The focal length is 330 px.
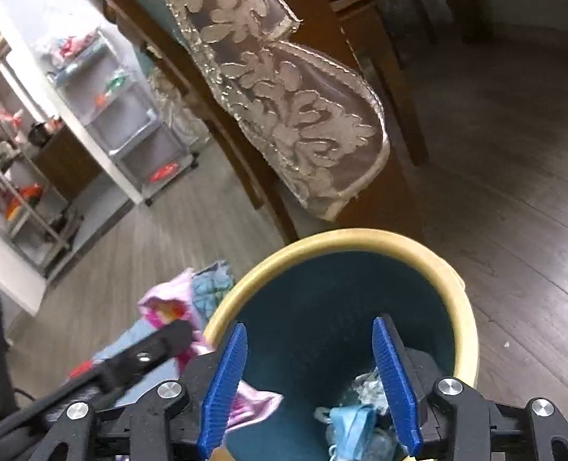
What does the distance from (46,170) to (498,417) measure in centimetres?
394.3

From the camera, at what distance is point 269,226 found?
2.946ft

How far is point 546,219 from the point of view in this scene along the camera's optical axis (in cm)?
46.4

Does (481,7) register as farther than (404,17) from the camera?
No

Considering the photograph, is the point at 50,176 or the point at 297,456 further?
the point at 50,176

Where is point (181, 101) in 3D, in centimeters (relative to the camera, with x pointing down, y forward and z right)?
(-37.1, 85.2, -29.9)

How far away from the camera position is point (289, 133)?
0.826 ft

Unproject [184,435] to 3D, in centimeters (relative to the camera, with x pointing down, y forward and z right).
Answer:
(4.8, 6.4, -2.5)

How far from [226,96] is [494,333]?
1.571 ft

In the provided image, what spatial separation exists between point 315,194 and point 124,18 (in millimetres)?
425

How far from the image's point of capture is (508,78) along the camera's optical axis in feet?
2.678

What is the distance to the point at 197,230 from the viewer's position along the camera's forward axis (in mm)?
1102

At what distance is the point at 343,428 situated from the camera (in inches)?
13.14

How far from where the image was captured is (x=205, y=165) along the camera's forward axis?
4.977 ft

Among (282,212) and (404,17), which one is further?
(404,17)

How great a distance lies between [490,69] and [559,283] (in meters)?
0.907

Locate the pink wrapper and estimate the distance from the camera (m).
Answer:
[168,306], 0.192 m

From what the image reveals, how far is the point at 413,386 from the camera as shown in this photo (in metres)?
0.076
